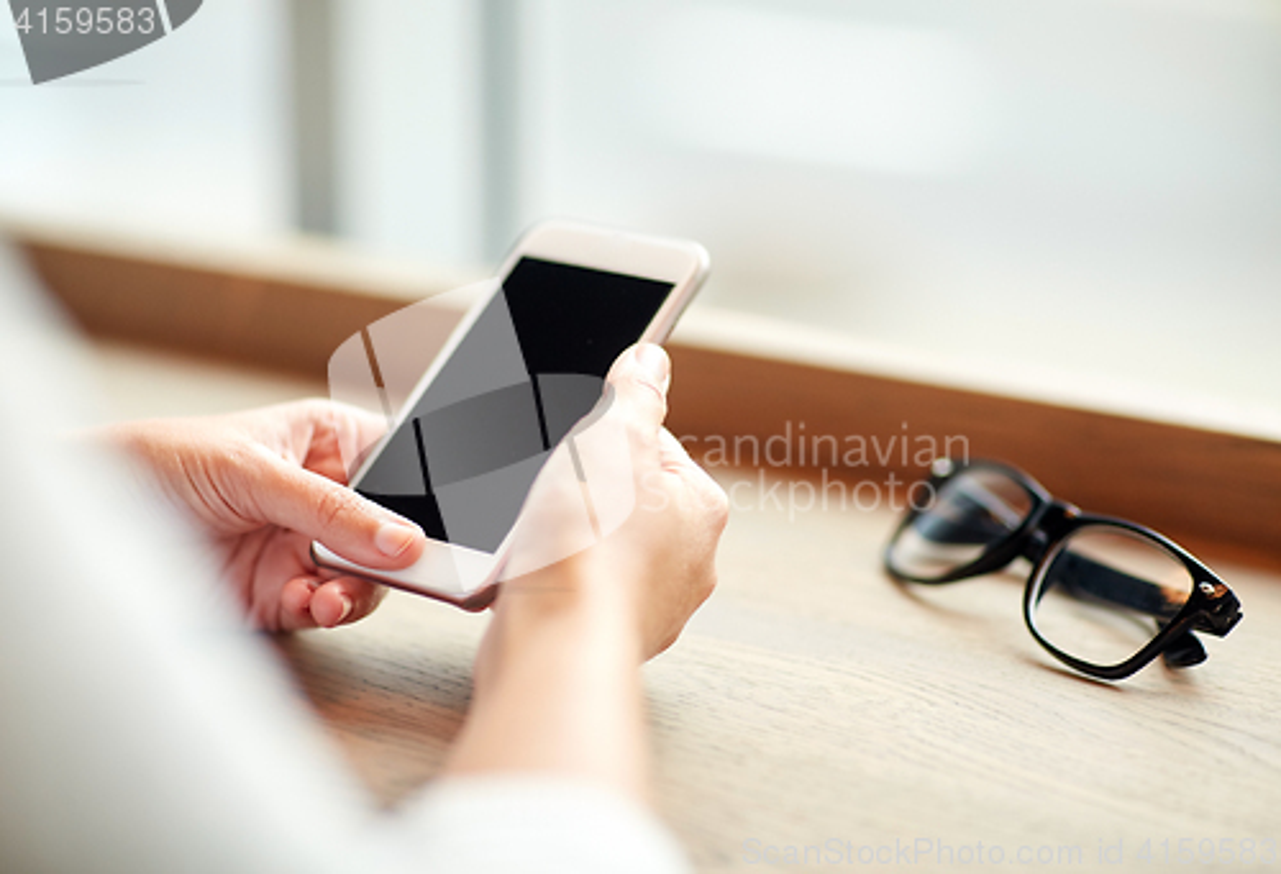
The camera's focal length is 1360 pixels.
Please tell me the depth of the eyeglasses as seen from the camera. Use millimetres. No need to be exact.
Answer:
461 millimetres.
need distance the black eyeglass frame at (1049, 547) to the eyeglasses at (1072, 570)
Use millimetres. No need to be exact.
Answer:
11 millimetres.
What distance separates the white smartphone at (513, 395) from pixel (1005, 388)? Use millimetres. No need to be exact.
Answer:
203 millimetres.
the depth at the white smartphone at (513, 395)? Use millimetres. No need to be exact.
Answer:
444 millimetres.
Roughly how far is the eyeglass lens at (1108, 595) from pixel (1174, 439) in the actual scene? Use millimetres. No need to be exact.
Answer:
88 millimetres.
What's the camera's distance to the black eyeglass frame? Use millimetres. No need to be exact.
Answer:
463 millimetres.
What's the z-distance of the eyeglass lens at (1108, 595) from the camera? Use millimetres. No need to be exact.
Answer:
450 millimetres.
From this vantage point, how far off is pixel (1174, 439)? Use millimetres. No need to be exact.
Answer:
507 millimetres.
